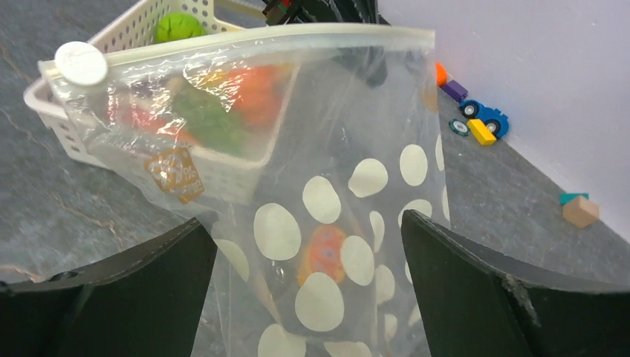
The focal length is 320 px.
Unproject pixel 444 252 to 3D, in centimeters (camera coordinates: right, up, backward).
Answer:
(4.2, -2.3, -10.2)

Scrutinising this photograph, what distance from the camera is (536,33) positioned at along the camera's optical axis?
50.6 cm

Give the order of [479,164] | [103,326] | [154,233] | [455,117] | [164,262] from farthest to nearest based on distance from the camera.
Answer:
[455,117], [479,164], [154,233], [164,262], [103,326]

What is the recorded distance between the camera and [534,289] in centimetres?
6.1

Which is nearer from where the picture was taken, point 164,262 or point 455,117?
point 164,262

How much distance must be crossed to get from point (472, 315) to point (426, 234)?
0.038 m

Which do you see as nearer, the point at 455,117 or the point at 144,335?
the point at 144,335

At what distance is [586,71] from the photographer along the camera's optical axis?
475mm

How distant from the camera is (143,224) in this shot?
1.007 feet

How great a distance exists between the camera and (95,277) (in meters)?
0.072

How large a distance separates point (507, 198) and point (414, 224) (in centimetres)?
42.1

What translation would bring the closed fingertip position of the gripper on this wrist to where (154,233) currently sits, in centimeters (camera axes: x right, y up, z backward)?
(-14.9, -3.5, -15.5)

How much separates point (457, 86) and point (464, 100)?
3.1 centimetres

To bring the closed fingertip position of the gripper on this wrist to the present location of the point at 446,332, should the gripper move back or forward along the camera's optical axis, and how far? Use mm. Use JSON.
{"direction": "back", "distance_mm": 49}

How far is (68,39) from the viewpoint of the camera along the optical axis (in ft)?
1.430

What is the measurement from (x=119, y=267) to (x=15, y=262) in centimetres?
26.7

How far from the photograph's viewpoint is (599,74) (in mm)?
466

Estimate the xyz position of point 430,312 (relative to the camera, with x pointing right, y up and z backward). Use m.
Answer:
(0.042, -0.047, -0.114)

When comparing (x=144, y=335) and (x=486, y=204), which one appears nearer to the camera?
(x=144, y=335)

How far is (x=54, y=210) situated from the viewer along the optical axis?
29.3cm

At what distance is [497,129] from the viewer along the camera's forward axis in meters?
0.551

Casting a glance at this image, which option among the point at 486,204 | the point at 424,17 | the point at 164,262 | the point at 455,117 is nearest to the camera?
the point at 164,262

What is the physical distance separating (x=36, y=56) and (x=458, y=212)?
1.900 feet

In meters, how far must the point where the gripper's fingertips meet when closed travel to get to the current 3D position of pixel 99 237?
0.240

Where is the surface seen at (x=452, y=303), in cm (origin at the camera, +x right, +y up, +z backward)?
(4.2, -3.7, -9.6)

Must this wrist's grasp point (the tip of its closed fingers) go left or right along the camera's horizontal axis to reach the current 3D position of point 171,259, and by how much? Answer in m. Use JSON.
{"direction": "left", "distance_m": 0.042}

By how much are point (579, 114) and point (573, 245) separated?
21.0 centimetres
